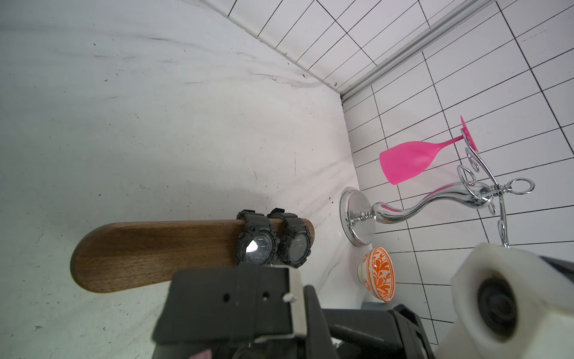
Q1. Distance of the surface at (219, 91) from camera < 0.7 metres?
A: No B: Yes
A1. B

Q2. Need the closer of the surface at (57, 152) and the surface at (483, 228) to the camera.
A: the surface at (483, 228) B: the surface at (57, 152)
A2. B

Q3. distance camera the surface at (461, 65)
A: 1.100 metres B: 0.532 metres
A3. B

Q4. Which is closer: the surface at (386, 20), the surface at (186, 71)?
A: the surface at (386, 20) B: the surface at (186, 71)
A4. B

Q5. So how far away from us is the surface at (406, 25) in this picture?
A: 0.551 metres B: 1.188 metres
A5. A

